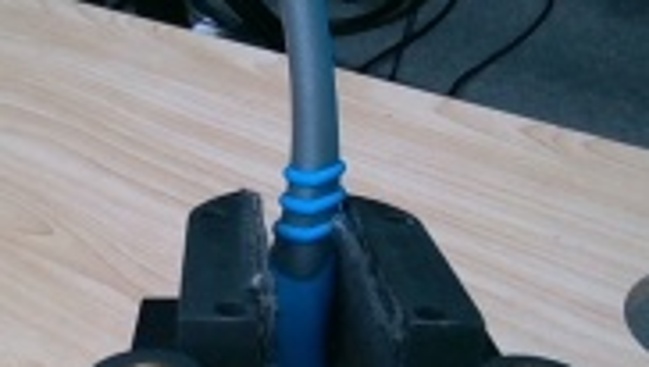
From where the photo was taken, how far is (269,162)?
40.2 centimetres

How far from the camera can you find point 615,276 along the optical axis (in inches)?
12.83

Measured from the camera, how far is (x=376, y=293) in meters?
0.085

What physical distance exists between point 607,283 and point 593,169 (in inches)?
2.70

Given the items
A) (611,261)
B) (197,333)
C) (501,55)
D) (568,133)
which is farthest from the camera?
(501,55)

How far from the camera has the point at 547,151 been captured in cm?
38.4

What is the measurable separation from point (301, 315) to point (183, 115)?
1.168ft

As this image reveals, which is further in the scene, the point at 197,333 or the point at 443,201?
the point at 443,201

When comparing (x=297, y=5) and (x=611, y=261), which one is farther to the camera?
(x=611, y=261)

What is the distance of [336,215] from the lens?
9.8 centimetres

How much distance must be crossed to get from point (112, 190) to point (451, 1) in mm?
1417

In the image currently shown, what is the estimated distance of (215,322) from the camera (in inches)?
2.99

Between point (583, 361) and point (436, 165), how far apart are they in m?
0.123

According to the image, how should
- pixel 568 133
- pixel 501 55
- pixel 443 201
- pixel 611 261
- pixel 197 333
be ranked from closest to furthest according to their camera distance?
pixel 197 333
pixel 611 261
pixel 443 201
pixel 568 133
pixel 501 55

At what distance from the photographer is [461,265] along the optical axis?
0.338m

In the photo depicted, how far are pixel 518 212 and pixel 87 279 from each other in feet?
0.657

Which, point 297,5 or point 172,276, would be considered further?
point 172,276

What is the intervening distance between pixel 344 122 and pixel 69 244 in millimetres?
156

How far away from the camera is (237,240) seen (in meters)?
0.092

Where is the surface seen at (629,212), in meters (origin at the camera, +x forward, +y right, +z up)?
(0.351, 0.130, -0.013)

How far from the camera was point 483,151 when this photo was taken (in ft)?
1.278

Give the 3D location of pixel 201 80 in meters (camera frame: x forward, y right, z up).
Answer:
(0.463, -0.075, 0.061)

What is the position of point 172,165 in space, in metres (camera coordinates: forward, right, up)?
(0.410, -0.082, 0.009)
